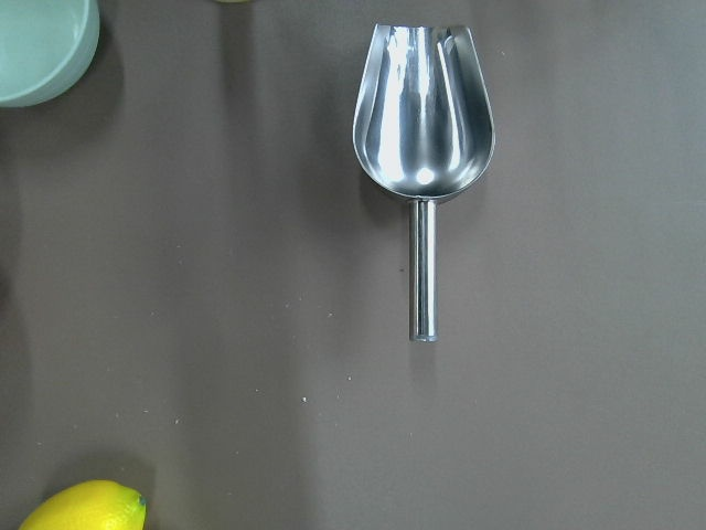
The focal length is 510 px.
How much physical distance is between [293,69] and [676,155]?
0.976 ft

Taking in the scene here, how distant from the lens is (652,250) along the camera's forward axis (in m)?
0.381

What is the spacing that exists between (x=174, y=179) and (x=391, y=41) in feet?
0.627

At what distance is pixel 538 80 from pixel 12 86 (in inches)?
15.76

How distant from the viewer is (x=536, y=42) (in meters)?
0.389

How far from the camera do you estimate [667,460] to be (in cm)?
37.4

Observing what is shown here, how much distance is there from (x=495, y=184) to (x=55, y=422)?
14.83 inches

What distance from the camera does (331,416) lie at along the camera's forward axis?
1.246 ft

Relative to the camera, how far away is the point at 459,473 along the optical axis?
0.376 metres

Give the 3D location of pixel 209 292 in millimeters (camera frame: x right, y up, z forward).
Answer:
(-110, -22, 386)

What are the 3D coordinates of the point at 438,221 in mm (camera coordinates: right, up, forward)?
(63, 32, 385)

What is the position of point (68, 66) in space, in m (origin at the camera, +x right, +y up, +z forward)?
(-0.195, 0.134, 0.347)

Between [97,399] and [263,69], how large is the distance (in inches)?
11.03

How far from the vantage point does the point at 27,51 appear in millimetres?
391

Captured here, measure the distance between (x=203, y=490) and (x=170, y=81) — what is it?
0.311 meters

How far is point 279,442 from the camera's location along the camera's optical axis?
380 mm

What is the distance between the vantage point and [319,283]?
38.5 centimetres

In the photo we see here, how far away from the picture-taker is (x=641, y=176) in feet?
1.258
